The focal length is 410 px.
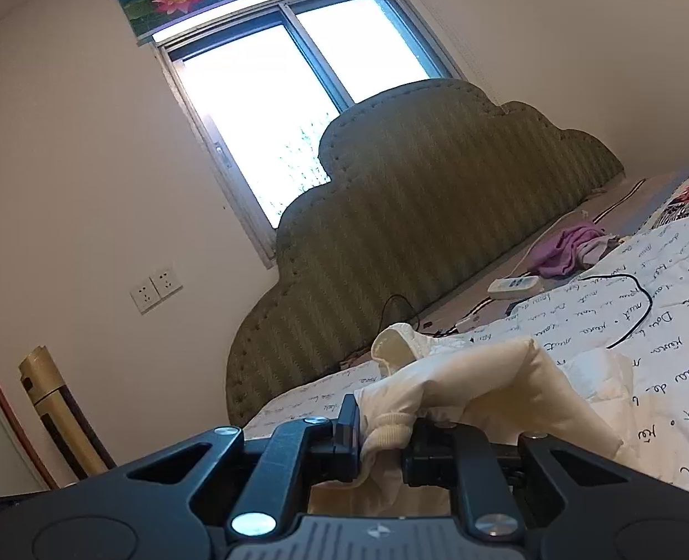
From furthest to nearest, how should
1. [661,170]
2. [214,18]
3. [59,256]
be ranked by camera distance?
[661,170], [214,18], [59,256]

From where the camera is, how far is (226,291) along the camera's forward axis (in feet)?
4.392

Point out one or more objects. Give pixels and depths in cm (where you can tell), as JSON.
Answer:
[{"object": "remote", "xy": [513, 284], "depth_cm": 104.9}, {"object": "jacket", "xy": [492, 379]}]

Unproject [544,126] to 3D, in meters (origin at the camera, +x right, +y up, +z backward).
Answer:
(0.906, 0.730, -1.667)

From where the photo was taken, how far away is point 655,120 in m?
1.494

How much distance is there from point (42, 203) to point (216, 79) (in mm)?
821

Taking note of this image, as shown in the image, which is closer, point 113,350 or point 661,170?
point 113,350

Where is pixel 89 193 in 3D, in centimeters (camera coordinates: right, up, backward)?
(-91.4, 32.2, -125.7)

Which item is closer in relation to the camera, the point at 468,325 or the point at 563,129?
the point at 468,325

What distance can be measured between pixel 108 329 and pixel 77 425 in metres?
0.356

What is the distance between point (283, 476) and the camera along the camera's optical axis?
0.069m

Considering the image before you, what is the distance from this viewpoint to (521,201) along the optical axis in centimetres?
157.6

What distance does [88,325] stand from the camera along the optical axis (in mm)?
1212

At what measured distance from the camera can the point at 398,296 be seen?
55.58 inches

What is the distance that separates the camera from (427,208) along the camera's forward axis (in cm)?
147.0

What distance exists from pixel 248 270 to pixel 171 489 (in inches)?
52.63

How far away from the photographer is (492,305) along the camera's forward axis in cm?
105.0

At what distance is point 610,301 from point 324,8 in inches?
68.11
